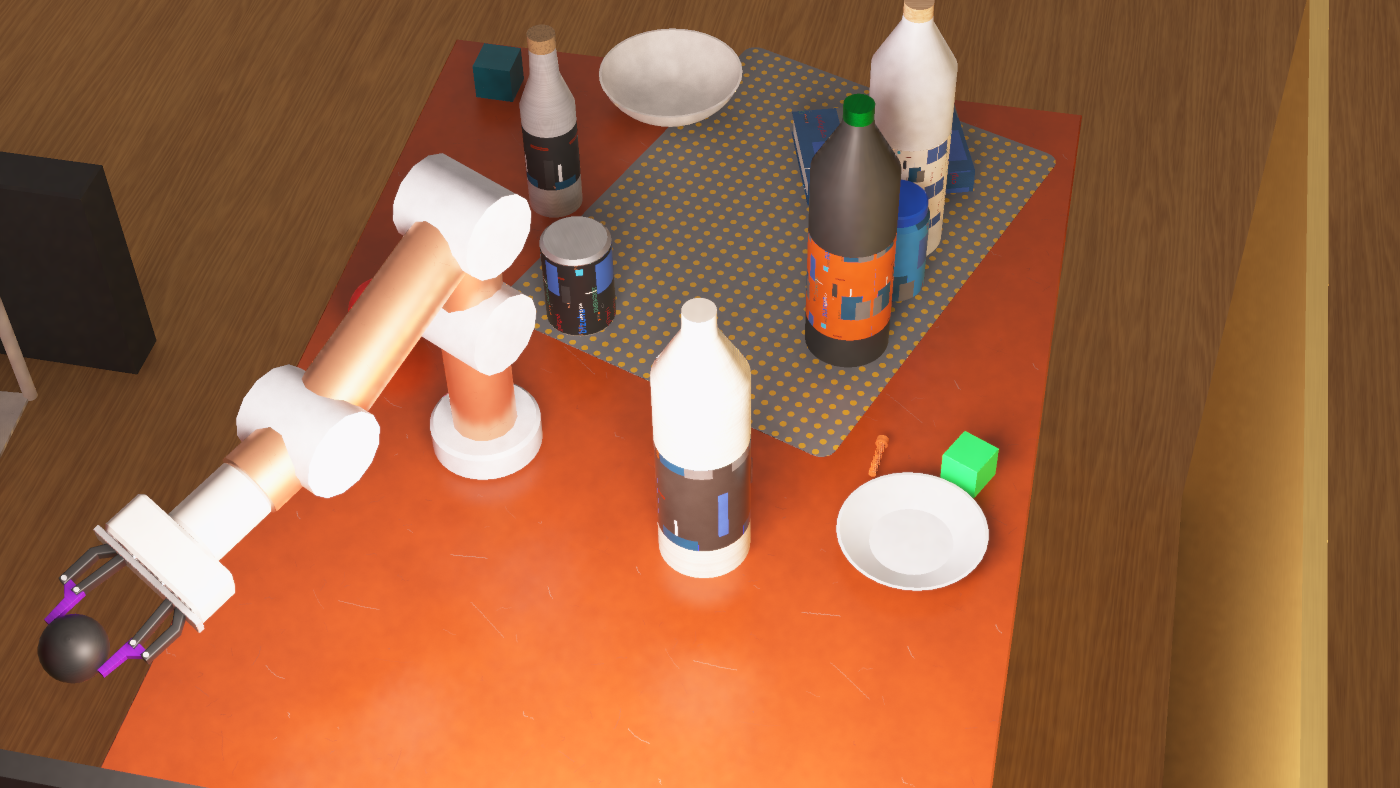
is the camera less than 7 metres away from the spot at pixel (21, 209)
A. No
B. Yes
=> B.
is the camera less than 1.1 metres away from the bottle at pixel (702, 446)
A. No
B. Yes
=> A.
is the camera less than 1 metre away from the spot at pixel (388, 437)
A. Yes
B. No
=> B.
